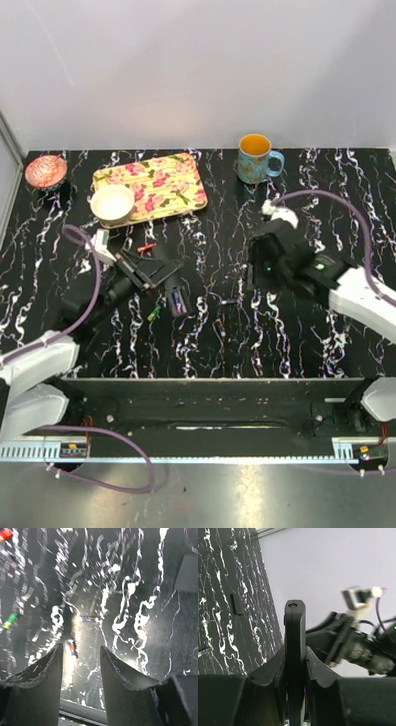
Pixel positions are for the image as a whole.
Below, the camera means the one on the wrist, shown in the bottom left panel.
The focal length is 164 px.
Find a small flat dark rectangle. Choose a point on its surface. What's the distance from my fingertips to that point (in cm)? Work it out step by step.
Where the fingertips would meet: pixel (83, 651), depth ≈ 14.9 cm
Small flat dark rectangle: pixel (192, 573), depth ≈ 26.8 cm
Forward = object depth - fingertip depth = 26.8 - 14.9 = 11.9 cm
Right of the fingertips ≈ 17.9 cm
Down from the fingertips ≈ -11.3 cm
Straight-line distance = √(forward² + right² + down²) = √(11.9² + 17.9² + (-11.3)²) = 24.3 cm
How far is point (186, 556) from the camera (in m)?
0.27
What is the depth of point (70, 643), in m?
0.34
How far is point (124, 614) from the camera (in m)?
0.31
